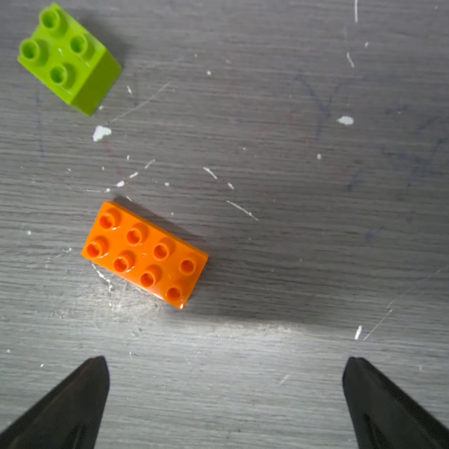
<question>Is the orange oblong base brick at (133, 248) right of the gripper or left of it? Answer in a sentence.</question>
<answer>I'd say left.</answer>
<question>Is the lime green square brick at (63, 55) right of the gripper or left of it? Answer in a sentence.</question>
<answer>I'd say left.</answer>
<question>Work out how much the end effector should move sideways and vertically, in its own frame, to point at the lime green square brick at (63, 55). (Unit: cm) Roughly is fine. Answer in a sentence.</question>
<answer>The gripper should go 8 centimetres to the left and 10 centimetres up.</answer>
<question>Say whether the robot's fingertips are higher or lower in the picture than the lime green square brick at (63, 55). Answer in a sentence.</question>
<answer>In the picture, the robot's fingertips appear lower than the lime green square brick at (63, 55).</answer>
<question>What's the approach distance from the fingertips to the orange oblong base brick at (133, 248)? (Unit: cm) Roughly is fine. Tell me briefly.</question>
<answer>5 centimetres along the approach axis.</answer>
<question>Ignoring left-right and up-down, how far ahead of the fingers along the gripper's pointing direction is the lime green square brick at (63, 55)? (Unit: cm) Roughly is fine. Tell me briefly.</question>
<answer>About 7 centimetres, forward only.</answer>
